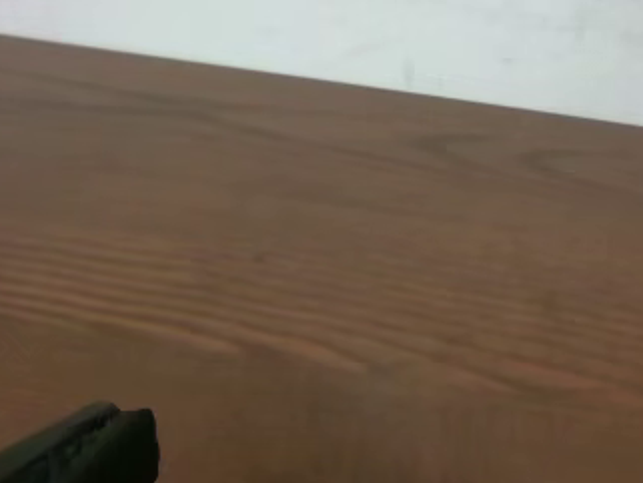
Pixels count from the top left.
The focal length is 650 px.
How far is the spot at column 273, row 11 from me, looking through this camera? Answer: 589 mm
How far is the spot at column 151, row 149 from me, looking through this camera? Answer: 497 mm
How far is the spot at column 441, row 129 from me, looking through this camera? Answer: 543 mm
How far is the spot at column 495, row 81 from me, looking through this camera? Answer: 574 mm
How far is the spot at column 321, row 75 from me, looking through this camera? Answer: 612 mm
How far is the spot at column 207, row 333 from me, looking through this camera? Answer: 346 mm
